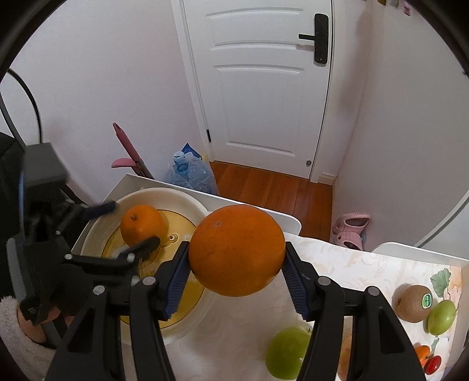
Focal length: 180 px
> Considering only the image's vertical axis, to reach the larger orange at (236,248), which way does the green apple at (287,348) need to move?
Up
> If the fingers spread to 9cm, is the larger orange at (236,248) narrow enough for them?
Yes
